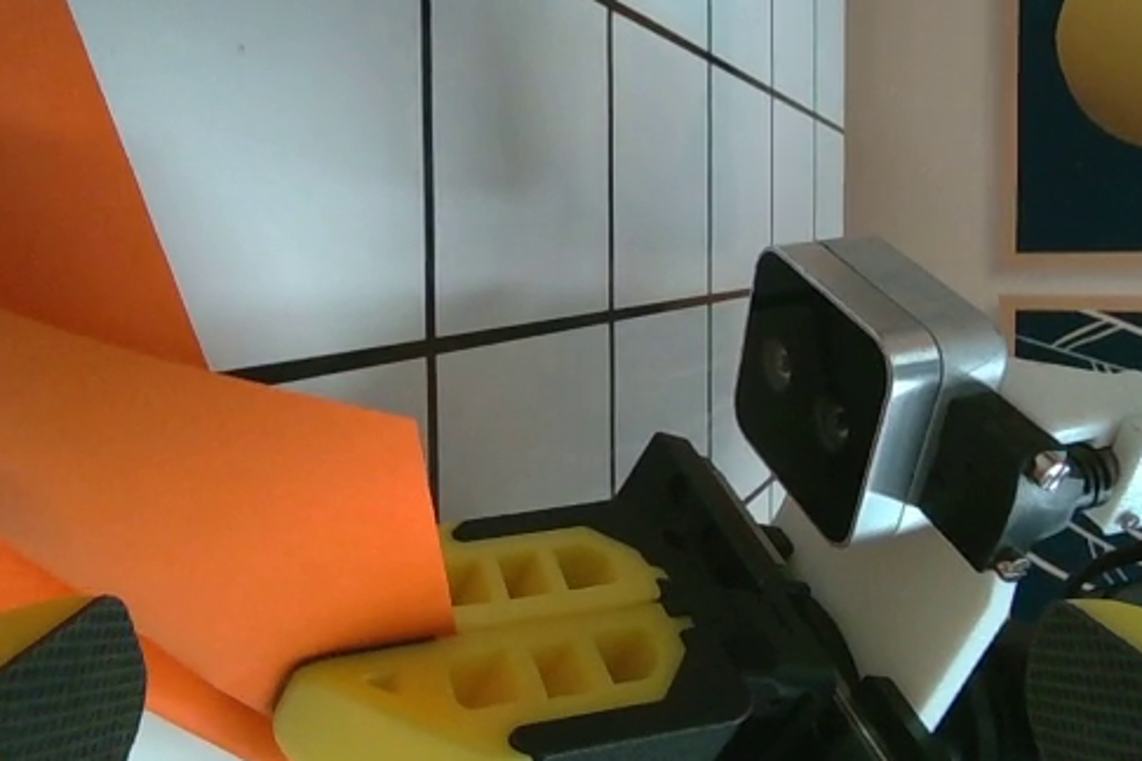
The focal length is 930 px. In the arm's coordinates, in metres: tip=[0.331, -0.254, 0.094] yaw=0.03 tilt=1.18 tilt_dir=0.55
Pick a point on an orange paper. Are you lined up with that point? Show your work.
Orange paper: pixel (259, 522)
Going straight down, the gripper lands at: (138, 567)
Gap right in the image ≈ 0.009 m
Gap up in the image ≈ 0.006 m
Image right, in the arm's axes = (cos(yaw), sin(yaw)) = (cos(0.03), sin(0.03)) = (1.000, 0.030)
Image up, in the arm's axes = (-sin(yaw), cos(yaw)) = (-0.030, 1.000)
Move = gap right × image right + gap up × image up = 0.009 × (1.000, 0.030) + 0.006 × (-0.030, 1.000) = (0.009, 0.006) m
New position = tip + move = (0.331, -0.254) + (0.009, 0.006) = (0.340, -0.248) m
Distance to move = √(0.009² + 0.006²) = 0.011 m
Lined up (within 0.02 m)? 0.011 < 0.02, so yes
